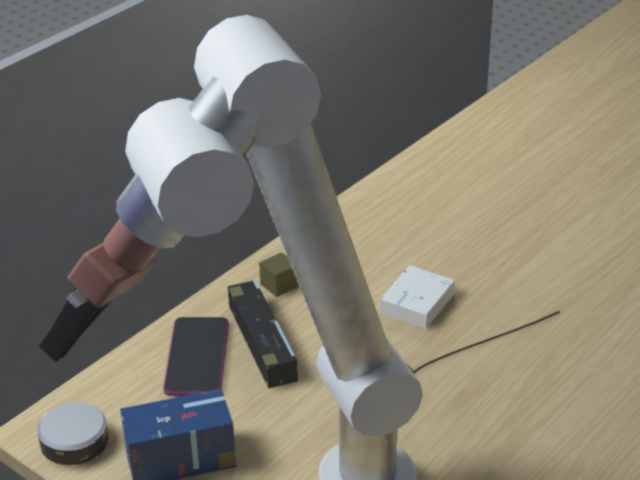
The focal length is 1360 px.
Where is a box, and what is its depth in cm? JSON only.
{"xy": [417, 296], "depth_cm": 188.4}
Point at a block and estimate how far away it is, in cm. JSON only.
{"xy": [277, 275], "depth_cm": 190.6}
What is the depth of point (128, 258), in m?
1.233
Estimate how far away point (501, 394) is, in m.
1.758
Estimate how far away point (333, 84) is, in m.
2.579
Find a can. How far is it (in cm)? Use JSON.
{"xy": [73, 434], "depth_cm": 165.7}
